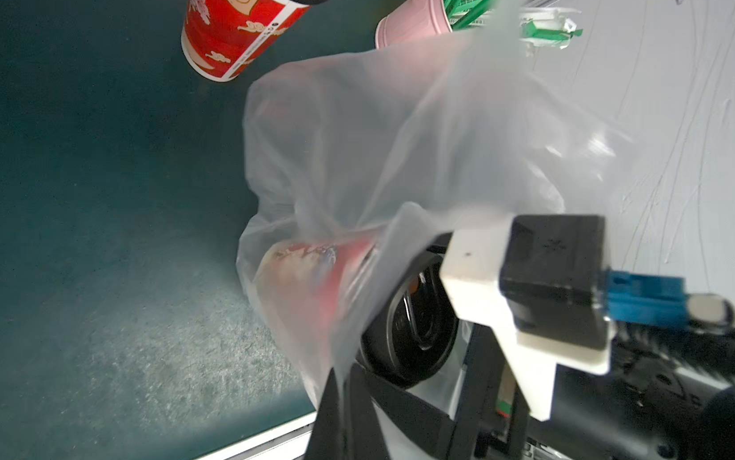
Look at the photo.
Query: How far into the scene is point 35,35, counting from the camera? No need to be exact.
Result: It's about 197 mm away.
Query: Answer this for the image: point 405,7 closer to the camera than point 10,447? True or false?
Result: False
Query: Checking: how far is point 225,235 from my camera right now? No need to be exact.
Result: The camera is 287 mm from point 225,235.
Query: i need the depth for point 368,370
No need to be exact.
Result: The depth is 174 mm.
Query: Report the point-to-point distance between point 405,7 and point 368,370. No need to be exact.
Result: About 420 mm apart.
